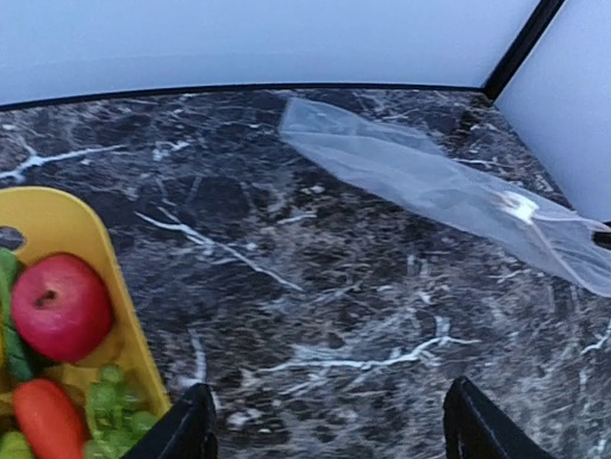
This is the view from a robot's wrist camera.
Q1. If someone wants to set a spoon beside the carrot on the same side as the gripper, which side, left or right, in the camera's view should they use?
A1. right

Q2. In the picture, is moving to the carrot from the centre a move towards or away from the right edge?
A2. away from

